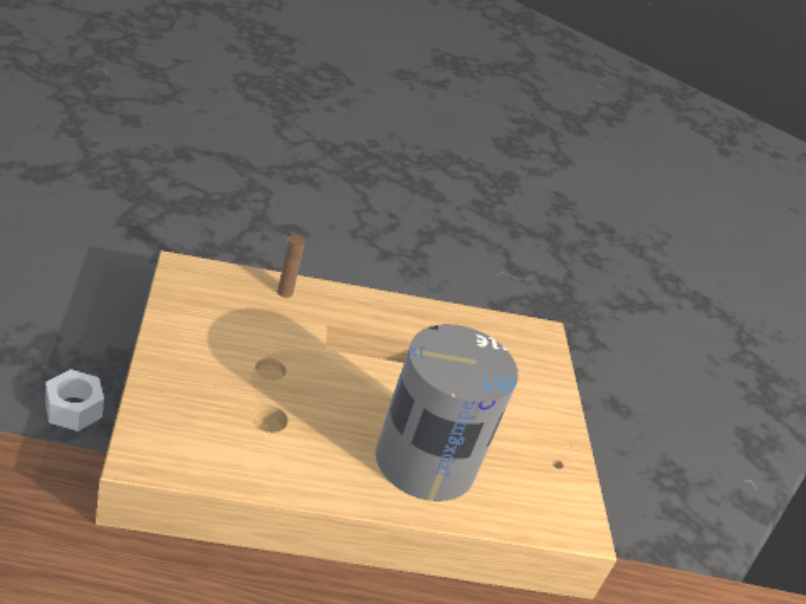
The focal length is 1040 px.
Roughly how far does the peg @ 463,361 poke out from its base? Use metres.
0.05
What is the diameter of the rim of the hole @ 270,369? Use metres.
0.01
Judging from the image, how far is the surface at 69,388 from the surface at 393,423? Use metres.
0.12
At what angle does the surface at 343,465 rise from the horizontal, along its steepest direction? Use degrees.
0
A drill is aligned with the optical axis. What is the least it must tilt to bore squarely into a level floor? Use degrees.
53
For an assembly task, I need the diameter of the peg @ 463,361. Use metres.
0.04
